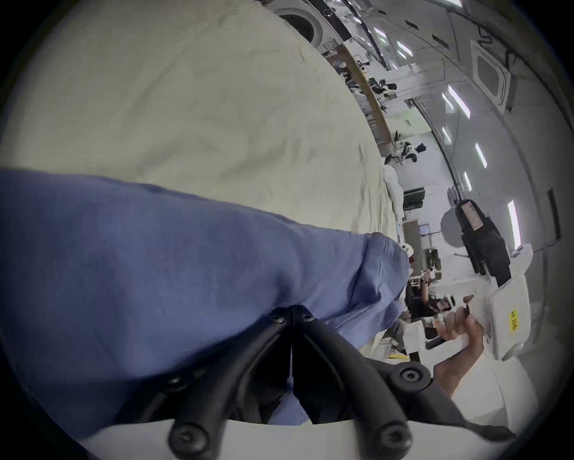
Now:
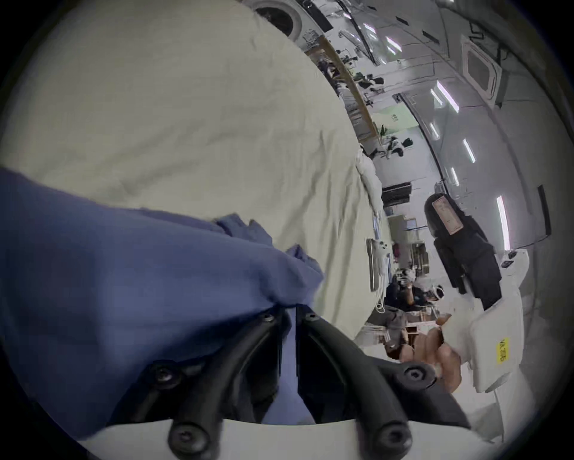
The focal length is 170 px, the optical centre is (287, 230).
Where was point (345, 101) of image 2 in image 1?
[361, 107]
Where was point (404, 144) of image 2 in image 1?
[417, 149]
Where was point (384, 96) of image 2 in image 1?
[396, 101]
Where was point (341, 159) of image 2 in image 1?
[373, 171]
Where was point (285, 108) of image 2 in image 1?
[338, 128]
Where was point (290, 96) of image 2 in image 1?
[338, 116]
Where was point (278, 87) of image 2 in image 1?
[330, 108]
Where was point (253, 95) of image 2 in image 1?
[321, 118]
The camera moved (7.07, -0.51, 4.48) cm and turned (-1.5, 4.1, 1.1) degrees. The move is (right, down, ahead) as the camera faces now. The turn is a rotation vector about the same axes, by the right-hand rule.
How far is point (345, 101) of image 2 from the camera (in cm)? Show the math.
In image 1: (361, 107)
Lens distortion: too large to triangulate
Estimated depth ~ 355.3 cm
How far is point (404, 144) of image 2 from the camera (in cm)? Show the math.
In image 1: (417, 149)
Lens distortion: too large to triangulate
Estimated depth ~ 301.0 cm
